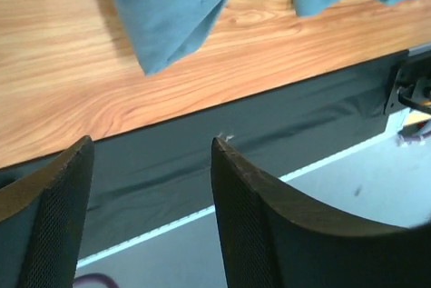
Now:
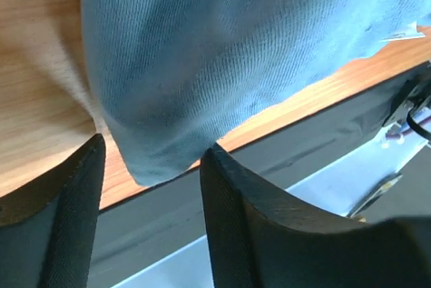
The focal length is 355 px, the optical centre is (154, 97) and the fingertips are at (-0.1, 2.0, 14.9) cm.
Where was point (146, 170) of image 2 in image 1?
[149, 52]
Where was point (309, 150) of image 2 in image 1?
[308, 123]
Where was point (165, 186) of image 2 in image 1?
[182, 120]
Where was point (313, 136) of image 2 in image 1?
[305, 108]
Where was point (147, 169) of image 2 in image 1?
[149, 51]
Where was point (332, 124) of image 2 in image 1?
[323, 100]
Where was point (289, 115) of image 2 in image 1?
[272, 78]
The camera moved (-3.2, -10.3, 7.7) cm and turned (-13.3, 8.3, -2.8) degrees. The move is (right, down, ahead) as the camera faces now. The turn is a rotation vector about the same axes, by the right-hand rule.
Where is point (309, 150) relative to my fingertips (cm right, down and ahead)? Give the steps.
In image 1: (308, 123)
Lens distortion: small
Corrected for the turn = (308, 123) rotated by (13.3, -8.3, 2.8) degrees = (251, 47)
Shift in y = 47 - 150 = -103 px
Pixels from centre = 47 - 97 = -50 px
Depth = (focal length * move down - pixels from centre * move ahead) / shift = (355 * (-10.3) - (-50) * 7.7) / (-103) = (-3656.5 - (-385)) / (-103) = -3271.5 / (-103) = 31.8 cm
Right of the camera ~ 14.1 cm
Down from the camera ~ 4.8 cm
From the fingertips = (right, down, depth) - fingertips = (14.1, 4.8, 31.8) - (-0.1, 2.0, 14.9) = (14.2, 2.8, 16.9) cm
Between the fingers? no
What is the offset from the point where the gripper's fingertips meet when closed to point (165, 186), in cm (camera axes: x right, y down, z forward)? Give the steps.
In image 1: (182, 120)
Lens distortion: small
Corrected for the turn = (182, 120) rotated by (13.3, -8.3, 2.8) degrees = (131, 37)
Shift in y = 37 - 186 = -149 px
Pixels from centre = 37 - 97 = -60 px
Depth = (focal length * move down - pixels from centre * move ahead) / shift = (355 * (-10.3) - (-60) * 7.7) / (-149) = (-3656.5 - (-462)) / (-149) = -3194.5 / (-149) = 21.4 cm
Right of the camera = (x - centre x) * depth / focal length = (165 - 154) * 21.4 / 355 = 0.7 cm
Down from the camera = (y - centre y) * depth / focal length = (186 - 97) * 21.4 / 355 = 5.4 cm
From the fingertips = (right, down, depth) - fingertips = (0.7, 5.4, 21.4) - (-0.1, 2.0, 14.9) = (0.8, 3.4, 6.5) cm
Between the fingers? no
